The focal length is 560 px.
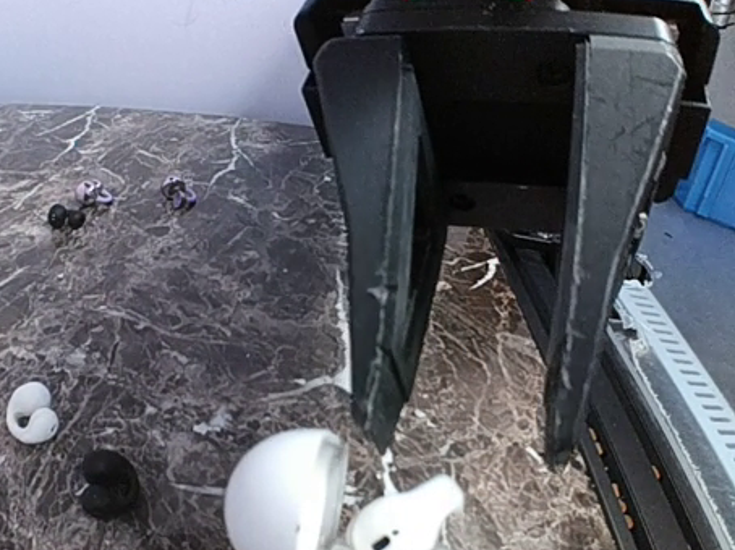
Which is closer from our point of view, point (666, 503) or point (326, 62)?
point (326, 62)

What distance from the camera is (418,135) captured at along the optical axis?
0.110 m

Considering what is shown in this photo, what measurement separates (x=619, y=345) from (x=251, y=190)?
29.5cm

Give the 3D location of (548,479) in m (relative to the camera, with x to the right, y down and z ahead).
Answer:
(0.080, 0.090, 0.226)

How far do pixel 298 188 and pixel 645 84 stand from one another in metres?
0.376

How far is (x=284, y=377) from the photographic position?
255 millimetres

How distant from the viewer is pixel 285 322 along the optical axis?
0.293m

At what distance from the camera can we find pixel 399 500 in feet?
0.269

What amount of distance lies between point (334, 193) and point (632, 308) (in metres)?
0.250

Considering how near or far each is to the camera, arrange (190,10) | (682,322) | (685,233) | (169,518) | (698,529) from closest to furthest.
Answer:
(169,518), (698,529), (682,322), (685,233), (190,10)

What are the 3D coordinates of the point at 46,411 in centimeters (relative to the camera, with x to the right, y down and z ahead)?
(-13.0, 5.3, 19.4)

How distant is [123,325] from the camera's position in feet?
0.871

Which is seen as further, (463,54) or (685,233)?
(685,233)

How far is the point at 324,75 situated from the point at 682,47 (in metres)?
0.082

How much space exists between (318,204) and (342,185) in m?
0.327

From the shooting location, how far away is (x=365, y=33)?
0.112 meters

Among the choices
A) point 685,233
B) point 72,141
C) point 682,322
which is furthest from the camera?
point 685,233

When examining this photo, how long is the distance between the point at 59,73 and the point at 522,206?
70.3 cm

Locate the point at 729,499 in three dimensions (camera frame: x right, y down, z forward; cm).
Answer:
(18.3, 10.9, 22.2)

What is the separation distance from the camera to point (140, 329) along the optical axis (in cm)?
26.6

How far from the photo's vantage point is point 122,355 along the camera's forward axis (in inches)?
9.74

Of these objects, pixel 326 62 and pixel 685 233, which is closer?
pixel 326 62

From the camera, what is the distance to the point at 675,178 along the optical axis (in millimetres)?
130
